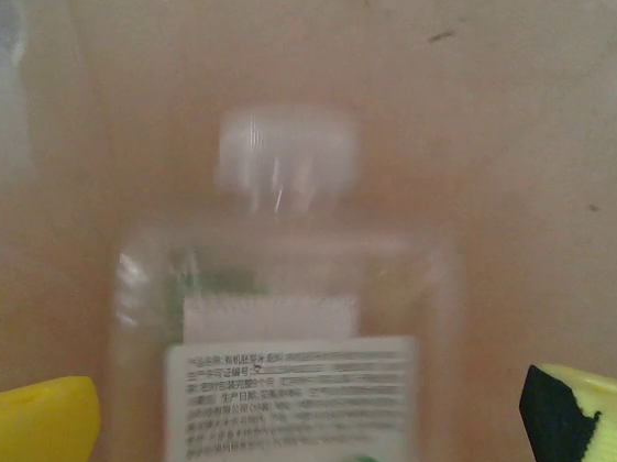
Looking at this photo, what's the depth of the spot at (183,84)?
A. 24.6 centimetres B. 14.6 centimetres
B
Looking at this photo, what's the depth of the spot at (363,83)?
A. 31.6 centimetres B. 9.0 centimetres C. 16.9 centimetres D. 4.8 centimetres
C
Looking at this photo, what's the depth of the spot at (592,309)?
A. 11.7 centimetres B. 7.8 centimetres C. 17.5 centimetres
C
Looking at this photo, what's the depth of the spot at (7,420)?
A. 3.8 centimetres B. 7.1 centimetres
B
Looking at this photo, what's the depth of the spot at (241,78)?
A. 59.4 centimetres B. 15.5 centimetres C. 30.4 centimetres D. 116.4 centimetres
B
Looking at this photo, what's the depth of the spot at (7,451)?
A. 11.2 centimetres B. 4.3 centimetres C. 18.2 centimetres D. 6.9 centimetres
D
